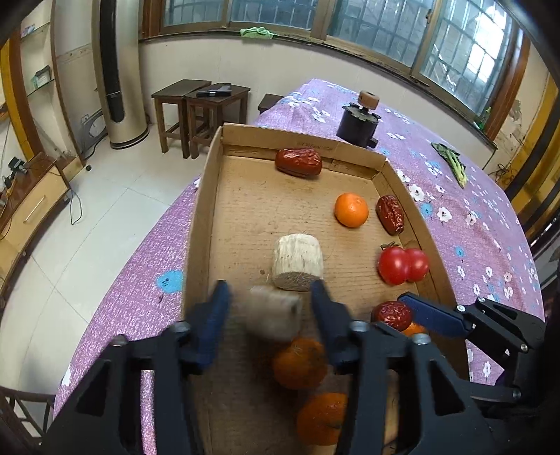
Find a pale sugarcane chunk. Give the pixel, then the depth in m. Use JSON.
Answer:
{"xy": [274, 313], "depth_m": 0.116}

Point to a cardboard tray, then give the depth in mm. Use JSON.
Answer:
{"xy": [201, 224], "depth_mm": 139}

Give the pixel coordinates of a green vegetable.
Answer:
(453,163)

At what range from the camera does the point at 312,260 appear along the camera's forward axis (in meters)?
0.128

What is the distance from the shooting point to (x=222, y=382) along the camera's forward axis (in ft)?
0.345

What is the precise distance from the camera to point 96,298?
0.744 meters

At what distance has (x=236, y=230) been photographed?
0.550ft

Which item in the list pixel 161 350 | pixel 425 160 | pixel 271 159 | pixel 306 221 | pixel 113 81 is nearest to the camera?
pixel 161 350

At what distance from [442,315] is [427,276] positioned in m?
0.082

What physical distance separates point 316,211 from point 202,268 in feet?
0.380

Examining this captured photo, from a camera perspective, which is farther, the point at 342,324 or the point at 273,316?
the point at 273,316

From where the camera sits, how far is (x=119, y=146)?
4.472 ft

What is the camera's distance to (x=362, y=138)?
0.293 meters

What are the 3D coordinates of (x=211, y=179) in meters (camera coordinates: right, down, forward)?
(-0.047, -0.041, 0.169)

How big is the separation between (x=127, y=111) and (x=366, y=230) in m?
1.790

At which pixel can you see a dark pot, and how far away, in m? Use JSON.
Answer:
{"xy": [358, 124], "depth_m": 0.279}

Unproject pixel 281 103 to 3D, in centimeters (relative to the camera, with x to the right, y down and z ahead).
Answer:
(2.2, -23.0, 34.4)

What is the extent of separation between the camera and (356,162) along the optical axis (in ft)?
0.752

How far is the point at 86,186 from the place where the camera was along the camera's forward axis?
110.8cm

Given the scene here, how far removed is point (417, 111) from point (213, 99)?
120.4cm

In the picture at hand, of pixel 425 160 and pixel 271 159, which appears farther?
pixel 425 160
